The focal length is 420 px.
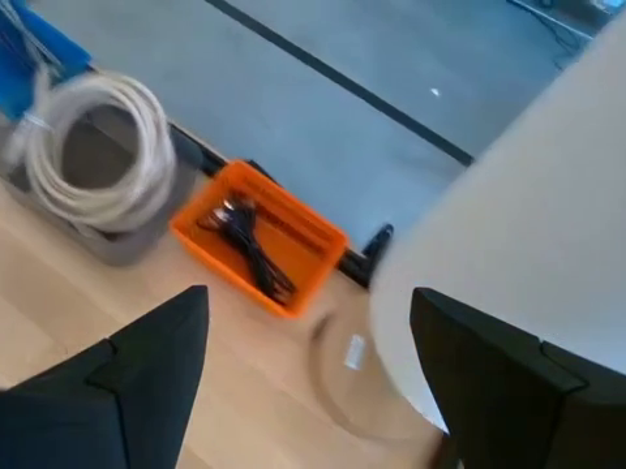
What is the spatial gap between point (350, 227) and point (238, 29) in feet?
3.450

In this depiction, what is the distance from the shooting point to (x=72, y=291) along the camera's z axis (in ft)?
1.313

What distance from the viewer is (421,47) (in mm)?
2160

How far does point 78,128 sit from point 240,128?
3.860ft

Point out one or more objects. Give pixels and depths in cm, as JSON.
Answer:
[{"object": "grey bin", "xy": [121, 245], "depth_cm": 41.1}]

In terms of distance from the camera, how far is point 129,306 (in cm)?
41.0

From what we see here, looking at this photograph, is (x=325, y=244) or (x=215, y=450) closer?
(x=215, y=450)

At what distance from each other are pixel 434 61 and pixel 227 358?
6.855 feet

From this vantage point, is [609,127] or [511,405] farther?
[609,127]

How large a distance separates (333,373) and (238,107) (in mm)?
1437

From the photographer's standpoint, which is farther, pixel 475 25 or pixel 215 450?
pixel 475 25

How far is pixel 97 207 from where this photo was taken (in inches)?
15.24

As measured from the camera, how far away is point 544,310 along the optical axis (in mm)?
173

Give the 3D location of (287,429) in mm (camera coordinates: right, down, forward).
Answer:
(-25, 186, 403)

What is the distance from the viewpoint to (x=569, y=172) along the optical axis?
0.526ft

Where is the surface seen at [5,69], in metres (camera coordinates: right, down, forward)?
(-0.377, -0.203, 0.482)

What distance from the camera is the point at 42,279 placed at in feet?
1.301

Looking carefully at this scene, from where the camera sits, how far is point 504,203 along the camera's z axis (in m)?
0.192
